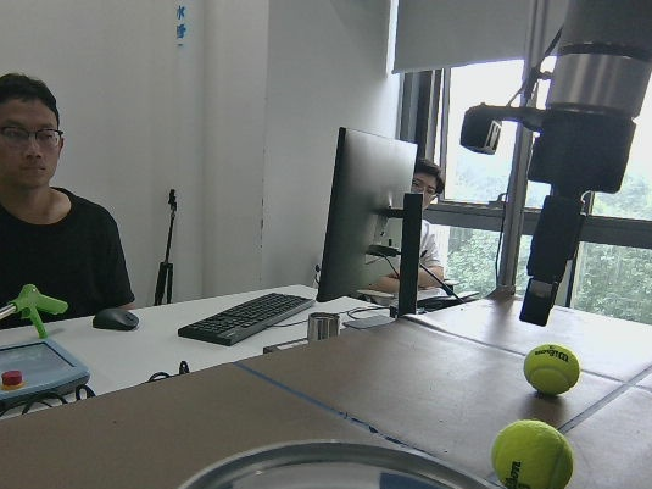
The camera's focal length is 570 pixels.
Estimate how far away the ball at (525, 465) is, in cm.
49.5
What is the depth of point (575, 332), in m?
1.064
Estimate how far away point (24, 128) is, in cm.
124.6
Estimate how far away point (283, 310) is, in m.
1.415
